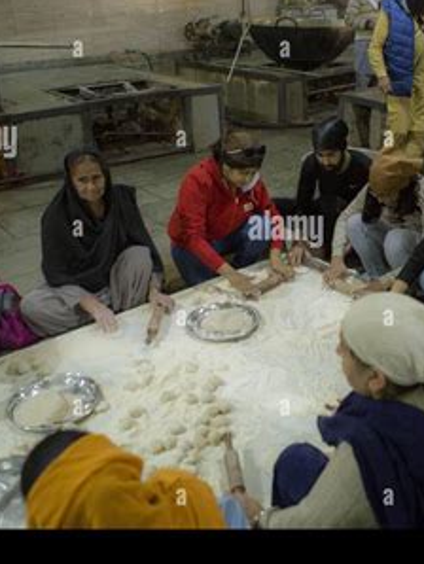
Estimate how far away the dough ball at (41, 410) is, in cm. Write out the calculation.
Opposite edges: (14, 409), (70, 409)
Real span ≈ 19.4 cm
Span in the image = 70 − 14 = 56 px
Focal length ≈ 600 px
Distance = focal length × real span / span in the image = 600 × 19.4 / 56 = 207.9 cm
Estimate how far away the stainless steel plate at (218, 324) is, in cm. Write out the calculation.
Opposite edges: (185, 321), (260, 321)
Real span ≈ 32.7 cm
Span in the image = 260 − 185 = 75 px
Distance = focal length × real span / span in the image = 600 × 32.7 / 75 = 261.6 cm
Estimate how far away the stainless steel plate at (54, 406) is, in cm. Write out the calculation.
Opposite edges: (6, 414), (102, 390)
Real span ≈ 35.5 cm
Span in the image = √((102 − 6)² + (414 − 390)²) = 99 px
Distance = focal length × real span / span in the image = 600 × 35.5 / 99 = 215.2 cm
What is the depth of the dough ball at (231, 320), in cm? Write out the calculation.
Opposite edges: (202, 322), (254, 322)
Real span ≈ 22.6 cm
Span in the image = 254 − 202 = 52 px
Distance = focal length × real span / span in the image = 600 × 22.6 / 52 = 260.8 cm
